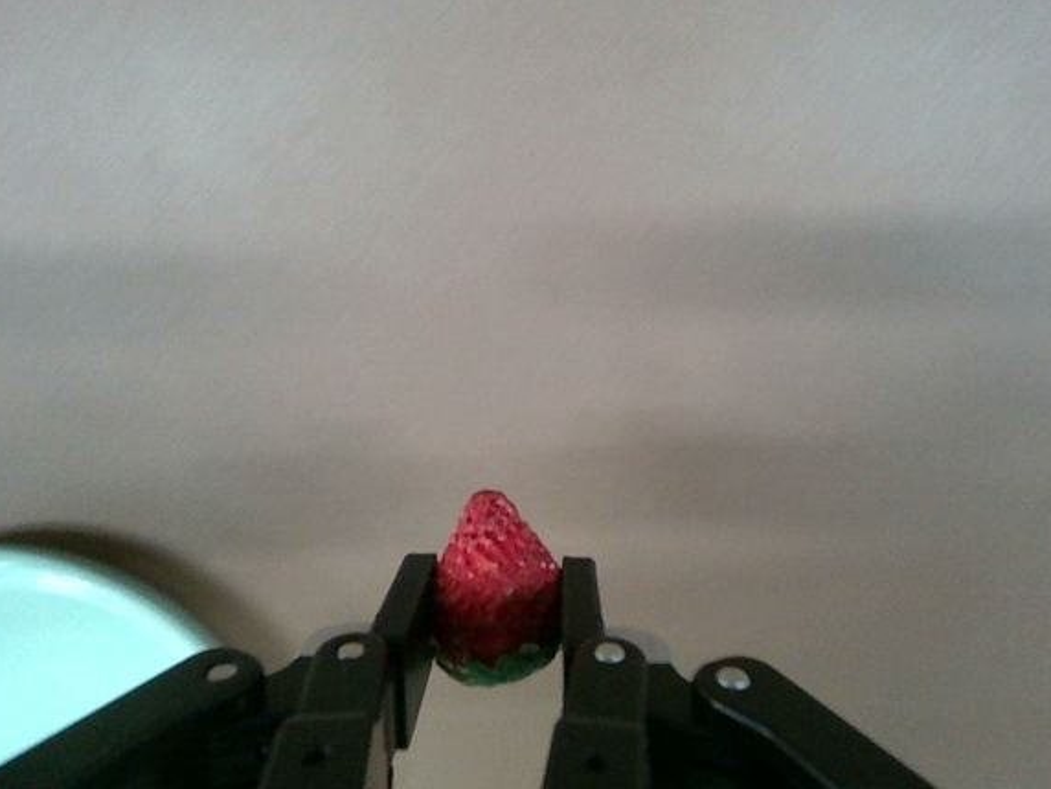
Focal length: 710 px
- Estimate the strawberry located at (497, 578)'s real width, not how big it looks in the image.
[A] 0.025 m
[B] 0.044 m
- A
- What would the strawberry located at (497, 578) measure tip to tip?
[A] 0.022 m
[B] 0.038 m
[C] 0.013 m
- B
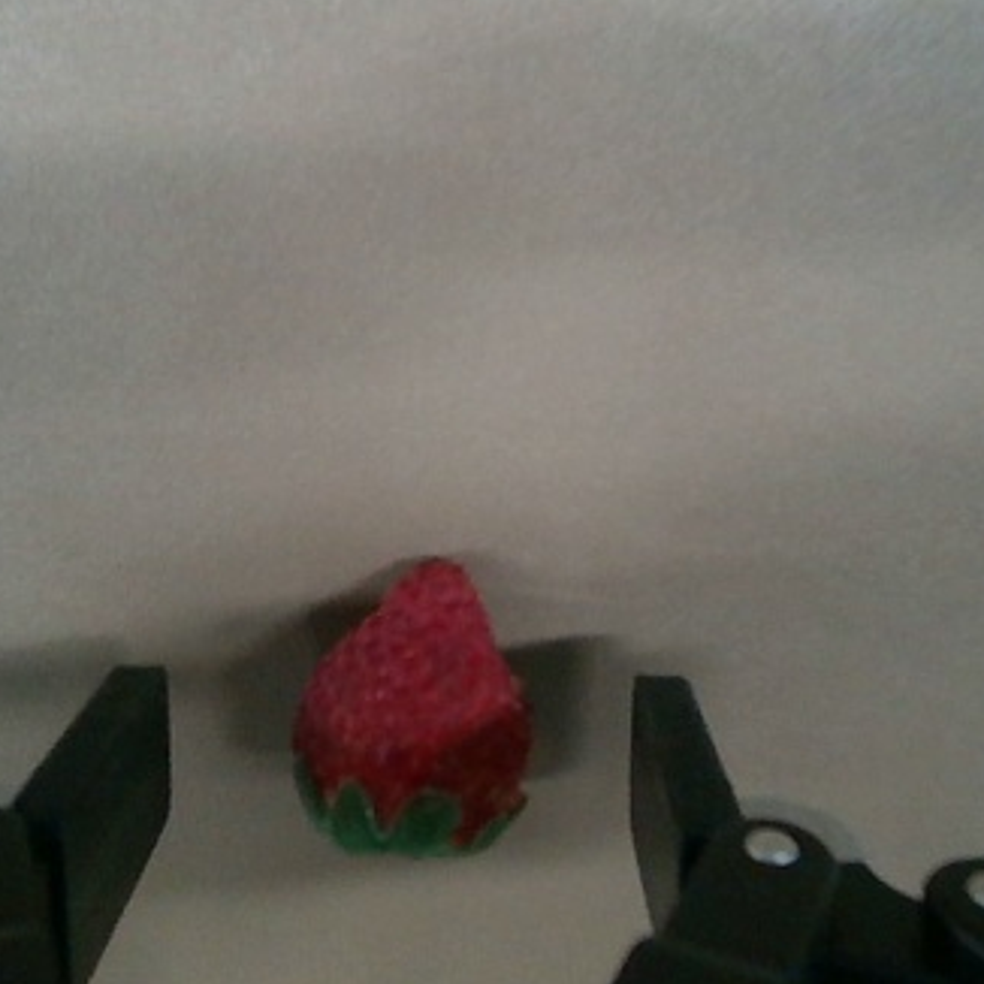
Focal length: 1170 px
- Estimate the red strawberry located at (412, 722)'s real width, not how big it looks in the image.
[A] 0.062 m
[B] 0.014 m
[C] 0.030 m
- C
